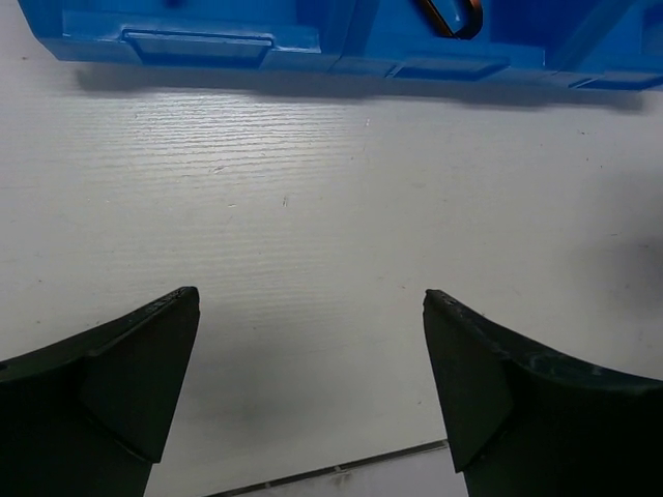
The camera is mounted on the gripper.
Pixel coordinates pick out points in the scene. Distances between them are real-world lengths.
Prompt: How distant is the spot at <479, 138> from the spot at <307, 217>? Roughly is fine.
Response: ~6 inches

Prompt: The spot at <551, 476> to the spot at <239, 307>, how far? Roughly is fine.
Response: ~9 inches

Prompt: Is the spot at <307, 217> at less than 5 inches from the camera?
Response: no

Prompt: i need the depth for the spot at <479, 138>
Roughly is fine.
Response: ~12 inches

